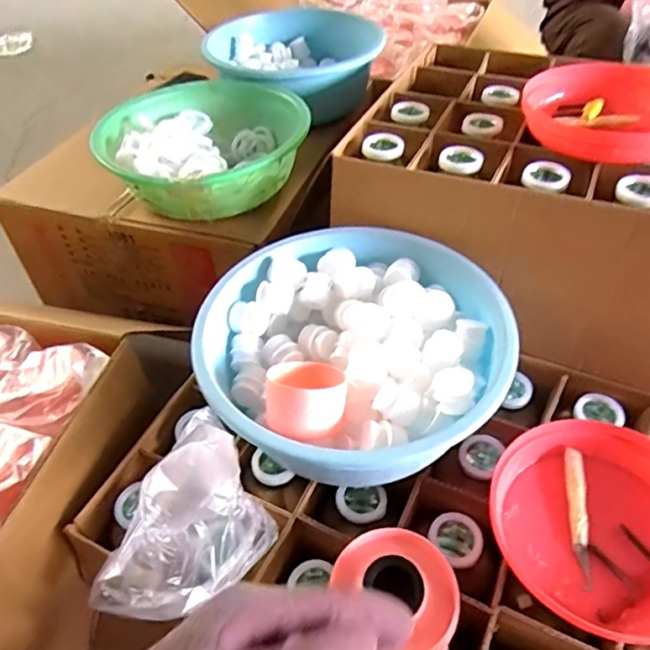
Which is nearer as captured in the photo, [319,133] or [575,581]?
[575,581]

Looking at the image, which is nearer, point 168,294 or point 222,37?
point 168,294

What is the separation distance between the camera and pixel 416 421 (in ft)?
1.982

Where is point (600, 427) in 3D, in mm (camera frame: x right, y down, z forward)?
(335, 125, 685)

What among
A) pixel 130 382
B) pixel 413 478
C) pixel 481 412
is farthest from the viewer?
pixel 130 382

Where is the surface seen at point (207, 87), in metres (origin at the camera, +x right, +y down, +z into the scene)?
(-0.230, -0.465, 1.107)

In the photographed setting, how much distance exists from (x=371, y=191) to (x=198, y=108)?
45.7cm

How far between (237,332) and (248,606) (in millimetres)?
499

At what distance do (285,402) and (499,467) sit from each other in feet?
0.831

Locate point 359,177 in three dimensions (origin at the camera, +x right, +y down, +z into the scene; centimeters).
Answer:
(4.8, -20.6, 79.1)

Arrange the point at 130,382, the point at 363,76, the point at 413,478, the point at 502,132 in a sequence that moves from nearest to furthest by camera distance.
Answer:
1. the point at 413,478
2. the point at 130,382
3. the point at 502,132
4. the point at 363,76

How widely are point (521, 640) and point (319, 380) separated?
0.334 meters

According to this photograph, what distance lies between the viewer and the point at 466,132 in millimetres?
867

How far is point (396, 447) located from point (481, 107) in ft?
2.117

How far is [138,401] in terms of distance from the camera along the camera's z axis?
73.1 centimetres

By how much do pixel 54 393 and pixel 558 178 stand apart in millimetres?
700

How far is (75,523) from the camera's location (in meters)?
0.637

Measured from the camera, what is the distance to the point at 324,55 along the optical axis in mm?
1341

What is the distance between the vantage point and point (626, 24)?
102.1cm

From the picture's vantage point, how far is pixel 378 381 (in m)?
0.639

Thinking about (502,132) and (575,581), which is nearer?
(575,581)

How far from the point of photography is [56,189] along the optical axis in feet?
3.506

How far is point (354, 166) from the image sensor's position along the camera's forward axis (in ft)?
2.579
